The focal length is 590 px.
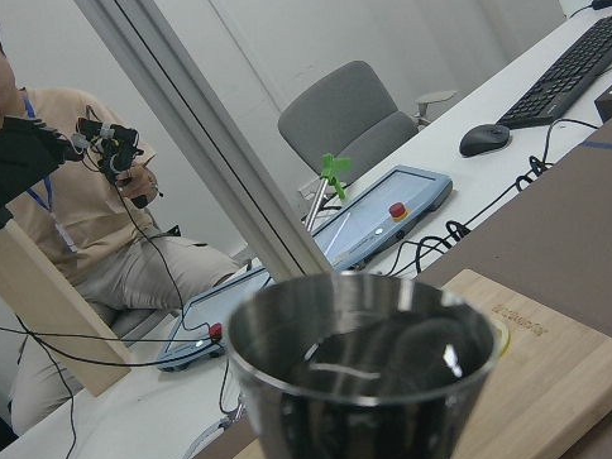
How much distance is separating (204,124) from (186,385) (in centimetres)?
63.0

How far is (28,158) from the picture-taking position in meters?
1.115

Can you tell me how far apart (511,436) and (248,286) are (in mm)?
787

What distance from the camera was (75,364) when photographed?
121.2 centimetres

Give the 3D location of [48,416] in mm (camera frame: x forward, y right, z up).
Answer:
(1311, -568, -413)

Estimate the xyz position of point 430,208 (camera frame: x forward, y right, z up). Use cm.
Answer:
(107.0, 22.6, 3.9)

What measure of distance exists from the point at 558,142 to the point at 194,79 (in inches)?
28.11

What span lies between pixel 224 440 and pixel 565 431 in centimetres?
38.4

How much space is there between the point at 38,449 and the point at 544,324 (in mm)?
1071

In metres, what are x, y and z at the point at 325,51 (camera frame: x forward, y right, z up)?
(2.655, 0.089, 0.815)

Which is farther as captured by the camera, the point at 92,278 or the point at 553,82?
the point at 92,278

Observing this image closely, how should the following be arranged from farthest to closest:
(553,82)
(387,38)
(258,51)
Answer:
(387,38)
(258,51)
(553,82)

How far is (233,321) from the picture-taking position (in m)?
0.322

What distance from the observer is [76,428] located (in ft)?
3.878

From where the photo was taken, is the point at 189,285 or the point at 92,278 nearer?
the point at 189,285

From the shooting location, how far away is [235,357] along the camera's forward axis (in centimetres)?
28.7

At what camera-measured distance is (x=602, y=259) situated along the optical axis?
0.571 metres

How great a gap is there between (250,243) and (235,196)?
0.054 meters

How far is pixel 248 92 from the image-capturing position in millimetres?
2572

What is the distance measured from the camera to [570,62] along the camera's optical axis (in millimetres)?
1244

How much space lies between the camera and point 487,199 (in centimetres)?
100.5

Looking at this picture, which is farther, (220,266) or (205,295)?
(220,266)

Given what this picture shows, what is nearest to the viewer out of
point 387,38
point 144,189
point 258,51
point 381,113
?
point 144,189
